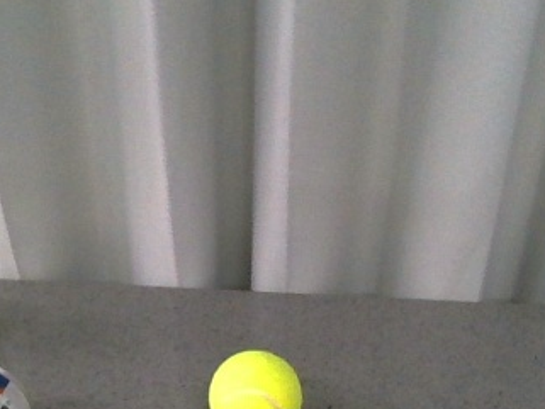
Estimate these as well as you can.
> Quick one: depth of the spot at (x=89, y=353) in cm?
58.3 centimeters
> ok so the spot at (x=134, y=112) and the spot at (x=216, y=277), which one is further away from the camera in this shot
the spot at (x=216, y=277)
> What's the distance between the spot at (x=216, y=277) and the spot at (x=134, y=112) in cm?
20.0 centimeters
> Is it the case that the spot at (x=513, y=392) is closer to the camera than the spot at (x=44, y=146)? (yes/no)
yes
